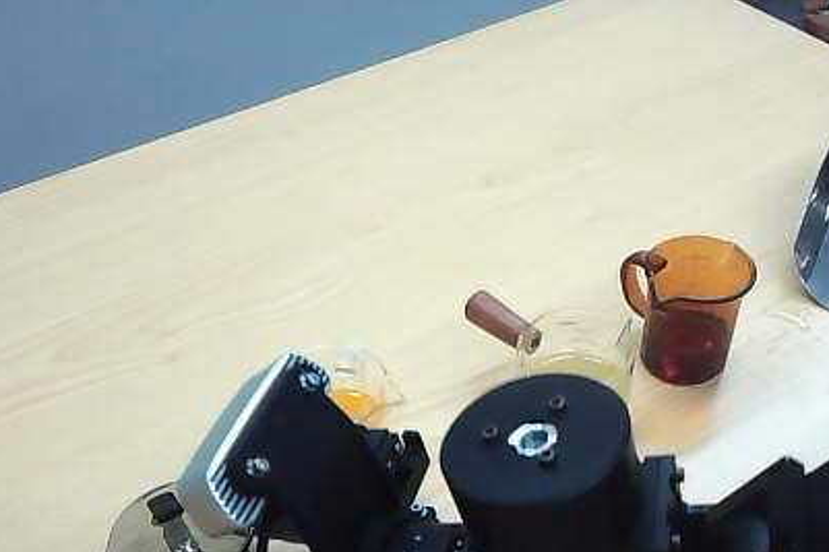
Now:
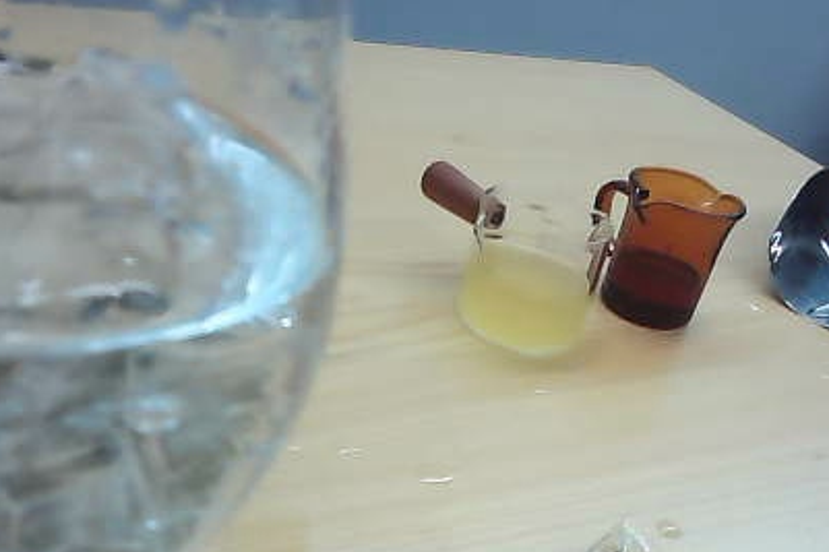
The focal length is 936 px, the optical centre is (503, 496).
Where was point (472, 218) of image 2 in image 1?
[513, 342]
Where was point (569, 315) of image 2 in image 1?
hidden
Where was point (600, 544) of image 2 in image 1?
out of view
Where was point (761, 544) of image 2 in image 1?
out of view
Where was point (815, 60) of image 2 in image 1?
out of view
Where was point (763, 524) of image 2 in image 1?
out of view
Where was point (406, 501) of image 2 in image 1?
out of view
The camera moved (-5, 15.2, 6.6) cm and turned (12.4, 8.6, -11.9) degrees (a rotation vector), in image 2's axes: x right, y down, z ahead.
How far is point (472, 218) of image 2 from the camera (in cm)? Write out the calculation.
Same point in image 1: (513, 342)
Lens distortion: small
Without the rotation = (513, 342) rotated by (-12.4, -8.6, 11.9) degrees = (383, 535)
Parallax in y = 535 - 218 = 317 px
Pixels from centre = 535 - 496 = 39 px
Depth = (focal length × move down - pixels from centre × move ahead) / parallax = (936 × 15.2 - 39 × 6.6) / 317 = (14227.2 - 257.4) / 317 = 13969.8 / 317 = 44.1 cm
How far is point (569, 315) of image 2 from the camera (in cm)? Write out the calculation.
Same point in image 1: hidden, so can't triangulate
Depth ≈ 42.3 cm
